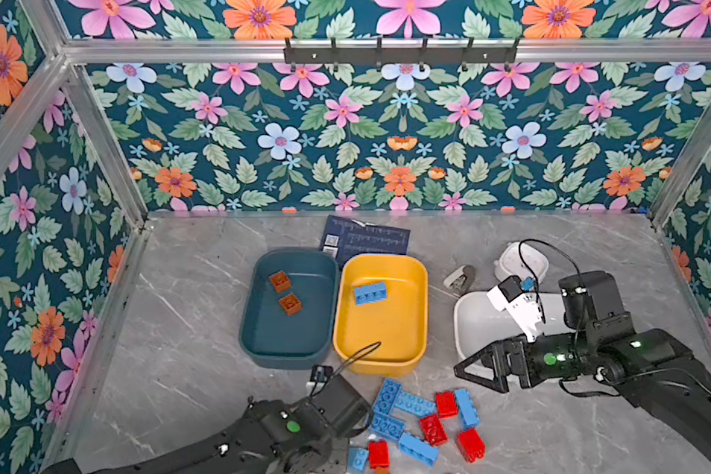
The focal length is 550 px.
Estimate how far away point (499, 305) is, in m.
0.74
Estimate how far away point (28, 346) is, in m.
0.90
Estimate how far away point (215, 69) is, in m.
0.99
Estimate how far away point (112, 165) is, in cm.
113.0
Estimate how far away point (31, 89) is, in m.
0.86
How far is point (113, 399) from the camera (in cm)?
94.7
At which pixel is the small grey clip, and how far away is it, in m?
(460, 279), 1.078 m
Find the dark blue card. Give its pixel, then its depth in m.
(344, 237), 1.166 m
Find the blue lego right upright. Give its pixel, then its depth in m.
(468, 411), 0.903 m
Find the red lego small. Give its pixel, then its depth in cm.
(379, 449), 86.9 cm
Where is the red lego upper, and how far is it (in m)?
(446, 405), 0.927 m
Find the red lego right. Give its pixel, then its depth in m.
(474, 448), 0.883 m
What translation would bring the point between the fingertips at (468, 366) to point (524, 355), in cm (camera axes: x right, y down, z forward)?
5.4, -3.0, -9.3
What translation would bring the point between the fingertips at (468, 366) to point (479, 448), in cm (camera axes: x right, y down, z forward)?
3.4, 14.9, 9.3
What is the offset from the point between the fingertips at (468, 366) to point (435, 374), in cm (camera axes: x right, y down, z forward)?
-2.4, 5.1, 19.4
